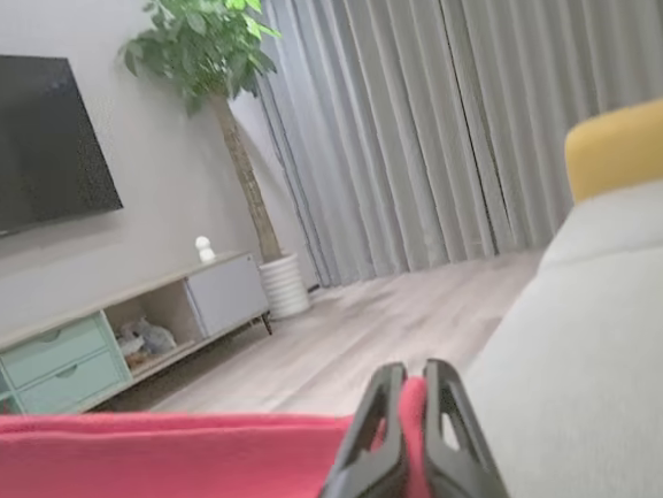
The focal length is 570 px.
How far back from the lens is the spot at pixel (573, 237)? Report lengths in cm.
I'd say 160.9 cm.
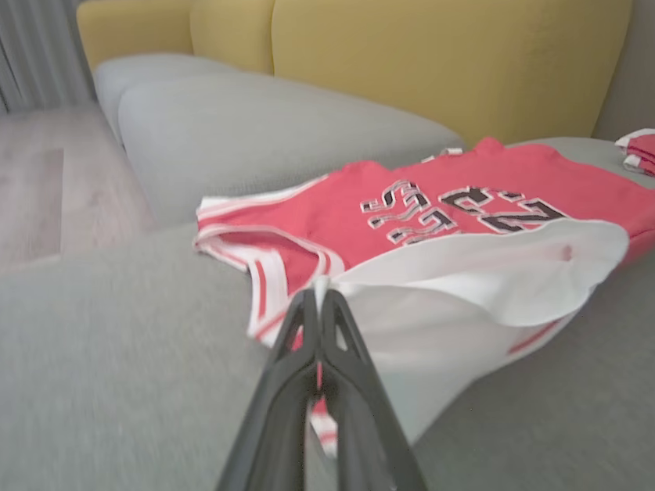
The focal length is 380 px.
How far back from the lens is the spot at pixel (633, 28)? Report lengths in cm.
I'd say 75.7 cm.
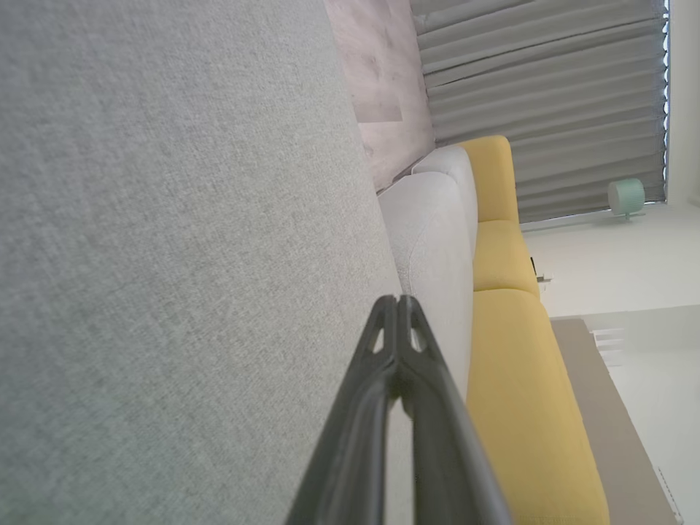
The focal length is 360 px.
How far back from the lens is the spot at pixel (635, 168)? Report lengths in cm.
I'd say 292.7 cm.
